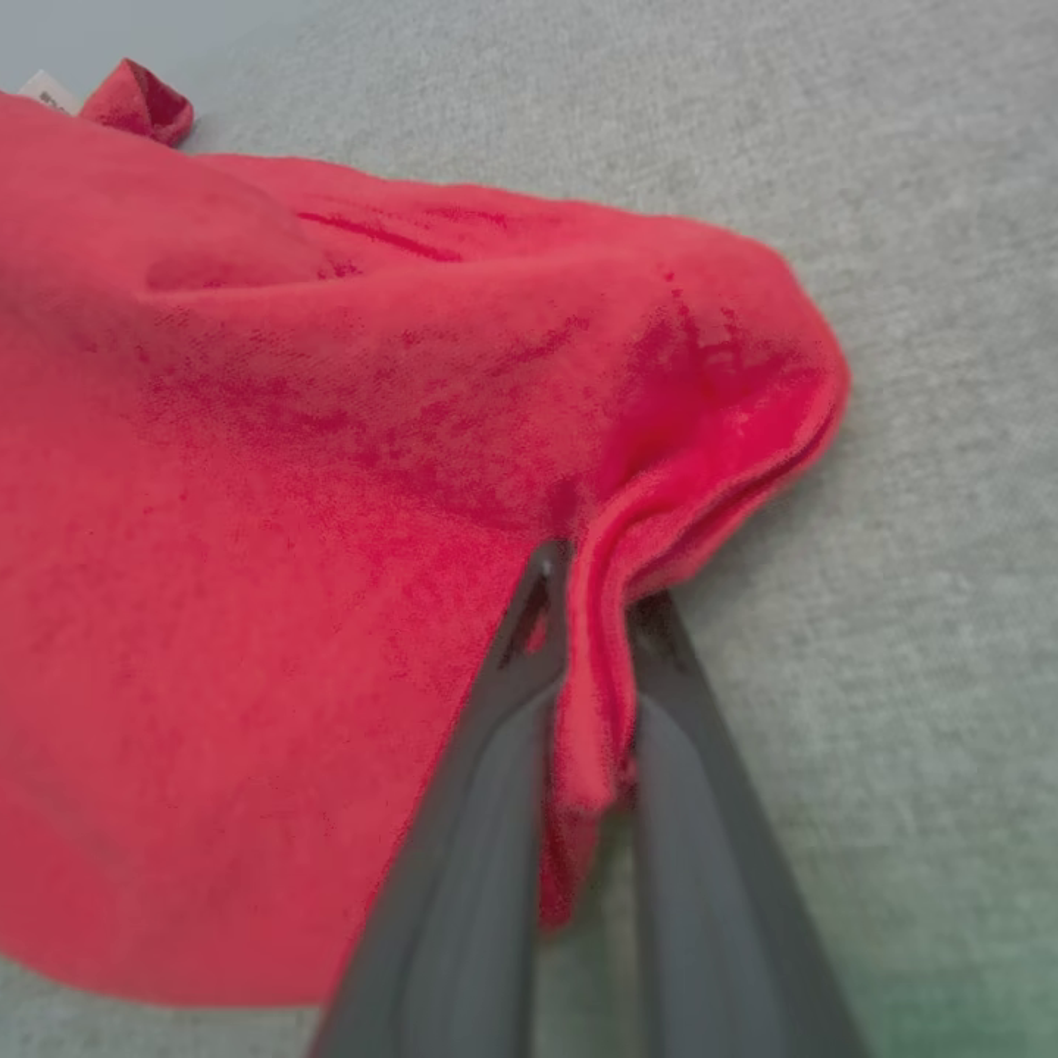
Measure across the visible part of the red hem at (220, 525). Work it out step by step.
True size ≈ 15.4 cm
Endpoints: (89, 991), (323, 162)
Apparent size = √((323 − 89)² + (991 − 162)²) = 861 px
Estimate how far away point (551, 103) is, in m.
0.151
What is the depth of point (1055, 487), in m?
0.081
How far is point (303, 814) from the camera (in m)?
0.086
